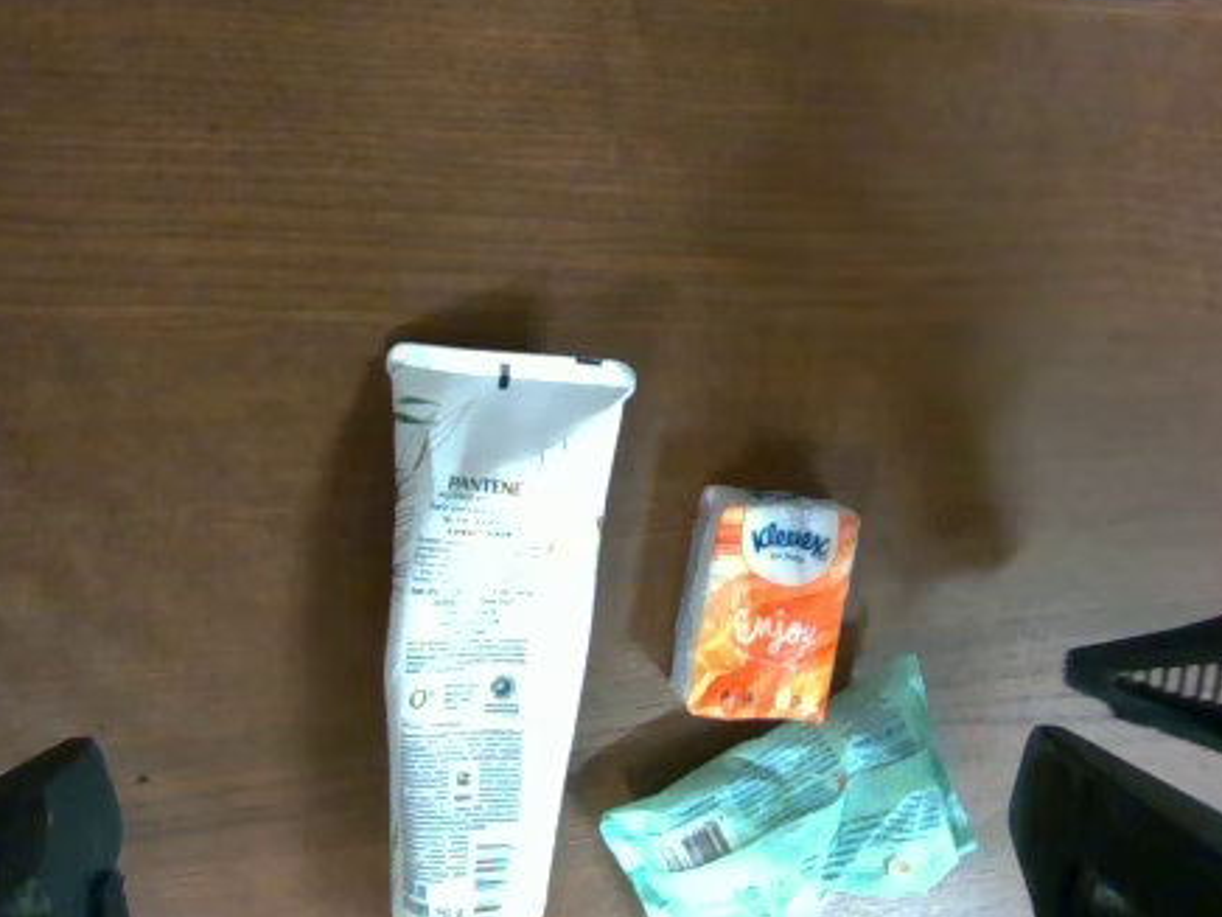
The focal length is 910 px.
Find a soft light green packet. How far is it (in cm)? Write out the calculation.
Pixel: (814, 814)
Opposite edges: (648, 914), (940, 759)
Apparent span = √((940 - 648)² + (914 - 759)²) = 331 px
True span ≈ 11.6 cm
Distance = focal length · true span / apparent span = 910 · 11.6 / 331 = 31.9 cm
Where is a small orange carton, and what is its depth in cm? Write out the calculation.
Pixel: (772, 562)
Opposite edges: (743, 720), (784, 494)
Apparent span = √((784 - 743)² + (720 - 494)²) = 230 px
True span ≈ 7.8 cm
Distance = focal length · true span / apparent span = 910 · 7.8 / 230 = 30.9 cm
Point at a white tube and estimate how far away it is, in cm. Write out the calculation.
Pixel: (503, 416)
Opposite edges: (386, 649), (585, 665)
Apparent span = √((585 - 386)² + (665 - 649)²) = 200 px
True span ≈ 6.2 cm
Distance = focal length · true span / apparent span = 910 · 6.2 / 200 = 28.2 cm
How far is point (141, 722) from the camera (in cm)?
28.9
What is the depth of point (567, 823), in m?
0.33
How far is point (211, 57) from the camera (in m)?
0.26
